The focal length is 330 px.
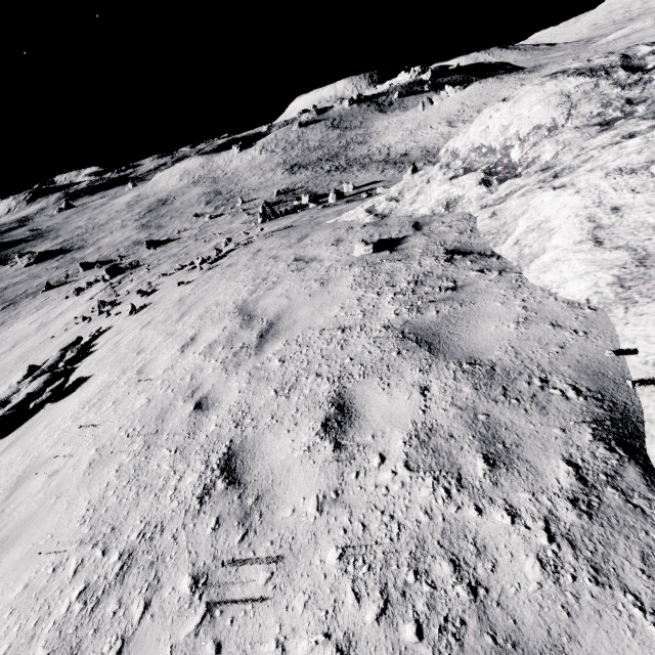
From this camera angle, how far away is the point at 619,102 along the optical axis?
5633 mm

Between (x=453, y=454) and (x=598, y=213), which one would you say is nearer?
(x=453, y=454)

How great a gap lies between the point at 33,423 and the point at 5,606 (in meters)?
5.52

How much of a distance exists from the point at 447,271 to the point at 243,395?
3063 millimetres

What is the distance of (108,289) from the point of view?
2795 cm

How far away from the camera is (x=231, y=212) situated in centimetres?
5266

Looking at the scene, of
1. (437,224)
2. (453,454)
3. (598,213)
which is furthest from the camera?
(437,224)

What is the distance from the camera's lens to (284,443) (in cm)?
289

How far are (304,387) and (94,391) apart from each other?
541cm

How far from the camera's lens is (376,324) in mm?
3873

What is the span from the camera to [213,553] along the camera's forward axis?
2.29m

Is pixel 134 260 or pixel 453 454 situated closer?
pixel 453 454

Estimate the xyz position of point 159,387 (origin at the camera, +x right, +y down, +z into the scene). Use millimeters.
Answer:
(-2554, 908, 4969)

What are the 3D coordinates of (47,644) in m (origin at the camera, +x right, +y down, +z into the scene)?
(-1.92, 2.17, 2.24)

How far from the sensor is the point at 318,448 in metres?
2.68

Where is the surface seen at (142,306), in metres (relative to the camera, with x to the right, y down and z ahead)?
(-7.13, -0.81, 12.64)

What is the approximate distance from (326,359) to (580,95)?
699cm

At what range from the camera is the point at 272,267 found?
8.24m

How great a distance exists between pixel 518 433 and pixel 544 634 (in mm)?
1004

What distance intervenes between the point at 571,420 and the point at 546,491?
533 mm

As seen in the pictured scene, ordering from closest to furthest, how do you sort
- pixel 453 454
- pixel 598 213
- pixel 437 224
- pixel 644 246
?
pixel 453 454
pixel 644 246
pixel 598 213
pixel 437 224

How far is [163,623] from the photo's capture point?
204 cm

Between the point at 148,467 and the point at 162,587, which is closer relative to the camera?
the point at 162,587
